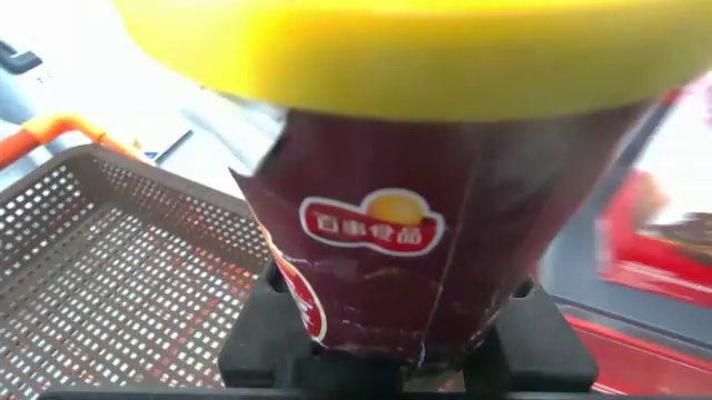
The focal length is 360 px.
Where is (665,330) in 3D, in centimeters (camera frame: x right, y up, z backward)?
(17.3, -7.1, -20.4)

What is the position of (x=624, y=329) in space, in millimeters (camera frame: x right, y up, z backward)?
(153, -72, -207)

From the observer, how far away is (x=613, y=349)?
0.21m

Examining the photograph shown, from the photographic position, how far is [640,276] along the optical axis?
0.21 meters

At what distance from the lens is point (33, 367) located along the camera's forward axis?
33.5cm

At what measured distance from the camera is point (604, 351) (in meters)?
0.21

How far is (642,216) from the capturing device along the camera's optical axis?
199 millimetres

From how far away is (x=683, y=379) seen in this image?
0.20 m

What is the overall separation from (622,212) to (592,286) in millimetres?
48

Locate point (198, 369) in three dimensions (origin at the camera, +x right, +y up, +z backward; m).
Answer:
(-0.138, -0.146, -0.321)

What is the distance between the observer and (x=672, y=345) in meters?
0.20

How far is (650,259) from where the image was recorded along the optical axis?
202mm

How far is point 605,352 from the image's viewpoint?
0.21 metres
